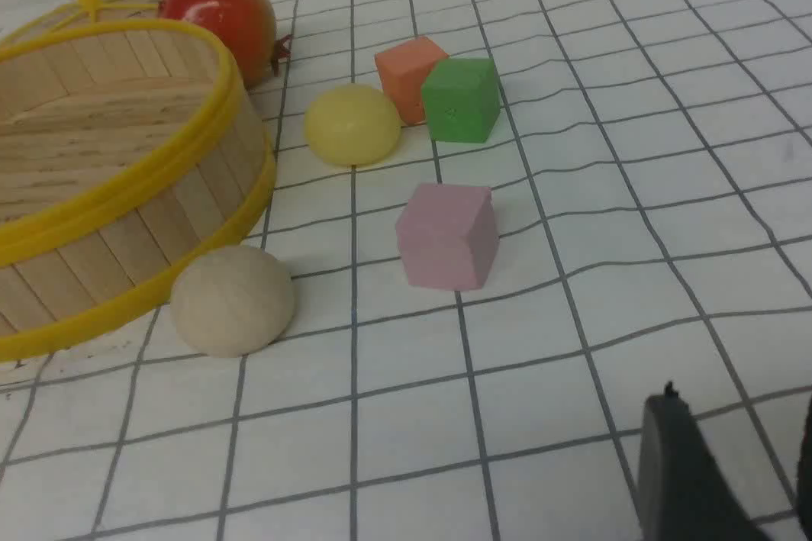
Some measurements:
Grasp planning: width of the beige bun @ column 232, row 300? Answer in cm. 5.4 centimetres
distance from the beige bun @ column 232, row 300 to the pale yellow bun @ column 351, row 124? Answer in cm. 14.1 centimetres
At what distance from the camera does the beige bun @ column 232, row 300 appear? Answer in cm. 29.9 centimetres
